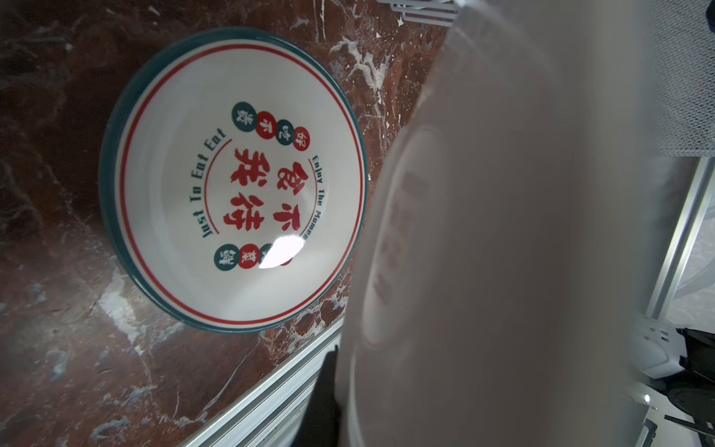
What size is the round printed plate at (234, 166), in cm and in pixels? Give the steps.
Real size ≈ 19.7 cm
Edges: (99, 180), (366, 180)
Apparent size = 366 - 99 = 267 px
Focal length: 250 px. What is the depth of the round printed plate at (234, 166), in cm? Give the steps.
Depth = focal length × real size / apparent size = 250 × 19.7 / 267 = 18.4 cm
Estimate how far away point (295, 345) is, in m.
0.26
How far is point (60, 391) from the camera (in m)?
0.14
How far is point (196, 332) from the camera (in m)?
0.18
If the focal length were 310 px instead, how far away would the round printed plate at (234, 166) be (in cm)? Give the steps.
Depth = focal length × real size / apparent size = 310 × 19.7 / 267 = 22.9 cm
